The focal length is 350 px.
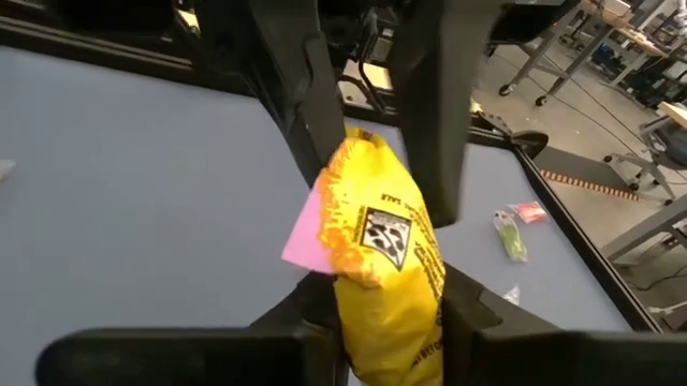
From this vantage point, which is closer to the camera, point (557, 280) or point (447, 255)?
point (447, 255)

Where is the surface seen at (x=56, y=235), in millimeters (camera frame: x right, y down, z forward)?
(-203, 28, 241)

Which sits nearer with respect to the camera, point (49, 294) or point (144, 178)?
point (49, 294)

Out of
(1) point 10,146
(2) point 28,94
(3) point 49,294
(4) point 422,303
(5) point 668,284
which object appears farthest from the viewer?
(5) point 668,284

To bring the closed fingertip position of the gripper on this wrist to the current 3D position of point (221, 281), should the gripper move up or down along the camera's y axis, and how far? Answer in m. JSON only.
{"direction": "down", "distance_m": 0.048}

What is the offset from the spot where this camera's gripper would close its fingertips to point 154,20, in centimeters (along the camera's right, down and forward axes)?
(-7.7, -7.9, 1.1)

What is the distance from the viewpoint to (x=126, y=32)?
11.7 cm

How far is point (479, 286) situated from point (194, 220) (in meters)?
0.265

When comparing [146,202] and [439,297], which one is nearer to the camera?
[439,297]

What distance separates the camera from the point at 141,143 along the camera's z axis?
32.0cm

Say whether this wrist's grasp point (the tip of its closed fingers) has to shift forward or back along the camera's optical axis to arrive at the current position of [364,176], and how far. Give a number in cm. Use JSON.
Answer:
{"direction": "back", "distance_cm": 2.8}

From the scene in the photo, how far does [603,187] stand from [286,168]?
339.7 cm

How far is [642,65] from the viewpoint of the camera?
4.505m

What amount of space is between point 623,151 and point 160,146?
4.531 meters

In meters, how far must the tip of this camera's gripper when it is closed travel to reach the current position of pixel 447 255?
0.291

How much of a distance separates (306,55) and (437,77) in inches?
1.38

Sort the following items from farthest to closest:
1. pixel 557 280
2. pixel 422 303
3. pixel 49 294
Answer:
pixel 557 280
pixel 49 294
pixel 422 303

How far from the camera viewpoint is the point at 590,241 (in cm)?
48.9

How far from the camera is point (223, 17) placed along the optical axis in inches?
3.89

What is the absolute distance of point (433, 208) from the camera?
9.4 cm

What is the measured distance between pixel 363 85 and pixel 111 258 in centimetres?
36.6

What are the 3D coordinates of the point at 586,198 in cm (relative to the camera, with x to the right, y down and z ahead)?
(183.4, 3.3, 264.1)

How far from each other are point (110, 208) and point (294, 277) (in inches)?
6.05

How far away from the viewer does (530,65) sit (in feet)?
10.874

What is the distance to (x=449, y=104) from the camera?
0.093 m

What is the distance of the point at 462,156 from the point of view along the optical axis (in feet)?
0.309

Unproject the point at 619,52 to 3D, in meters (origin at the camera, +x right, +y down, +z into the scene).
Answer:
(3.700, -1.934, 4.672)
